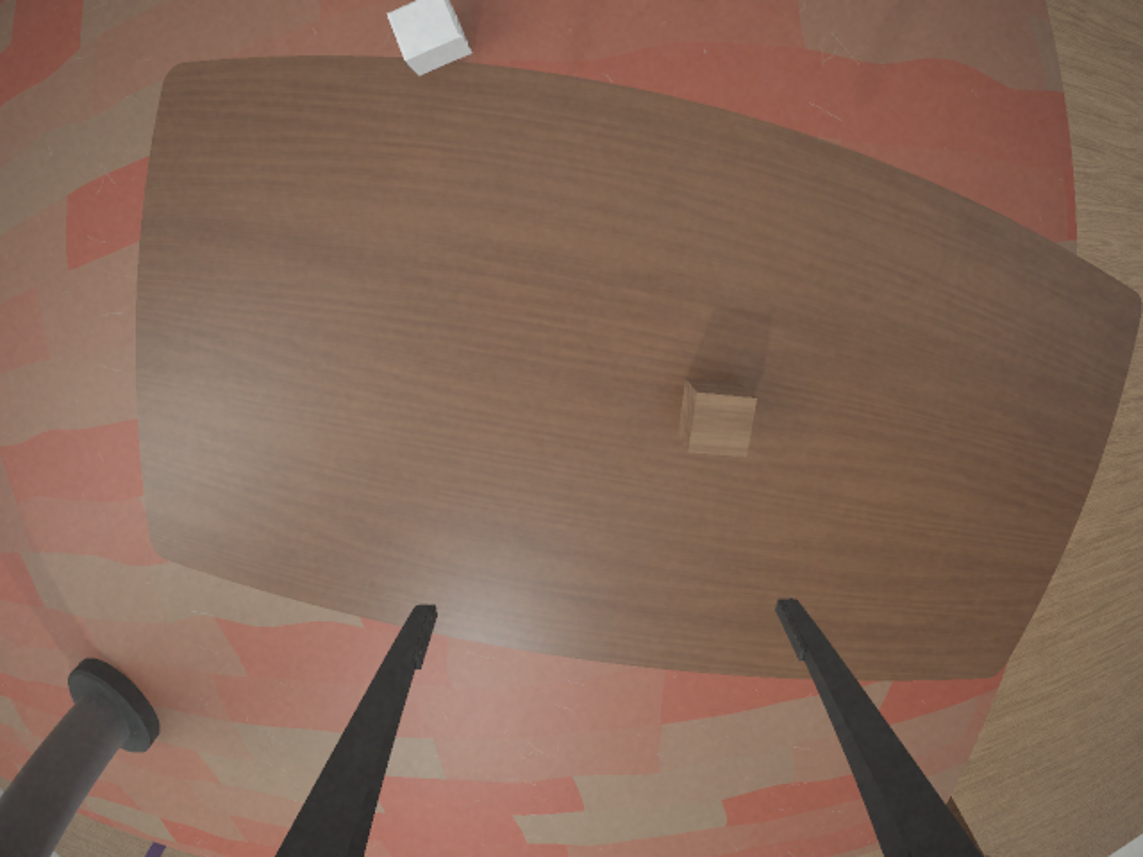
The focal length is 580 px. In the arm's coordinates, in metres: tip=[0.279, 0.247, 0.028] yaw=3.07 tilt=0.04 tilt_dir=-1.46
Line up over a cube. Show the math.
Cube: pixel (717, 418)
Where the gripper would land: (596, 460)
Error right in the picture ≈ 0.049 m
Error up in the picture ≈ 0.029 m
Picture right, in the arm's axes = (cos(yaw), sin(yaw)) = (cos(3.07), sin(3.07)) = (-0.997, 0.072)
Picture up, in the arm's axes = (-sin(yaw), cos(yaw)) = (-0.072, -0.997)
Move = error right · picture right + error up · picture up = 0.049 · (-0.997, 0.072) + 0.029 · (-0.072, -0.997) = (-0.051, -0.025) m
Target = tip + move = (0.279, 0.247) + (-0.051, -0.025) = (0.228, 0.222) m
Distance to move = √((-0.051)² + (-0.025)²) = 0.057 m
Lined up before moving (within 0.02 m)? 0.057 ≥ 0.02, so no
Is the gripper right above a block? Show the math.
Block: pixel (429, 34)
Where the gripper would land: (596, 460)
Error right in the picture ≈ -0.067 m
Error up in the picture ≈ 0.189 m
Picture right, in the arm's axes = (cos(yaw), sin(yaw)) = (cos(3.07), sin(3.07)) = (-0.997, 0.072)
Picture up, in the arm's axes = (-sin(yaw), cos(yaw)) = (-0.072, -0.997)
Move = error right · picture right + error up · picture up = -0.067 · (-0.997, 0.072) + 0.189 · (-0.072, -0.997) = (0.053, -0.193) m
Target = tip + move = (0.279, 0.247) + (0.053, -0.193) = (0.332, 0.054) m
Distance to move = √(0.053² + (-0.193)²) = 0.200 m
Lined up (within 0.02 m)? 0.200 ≥ 0.02, so no
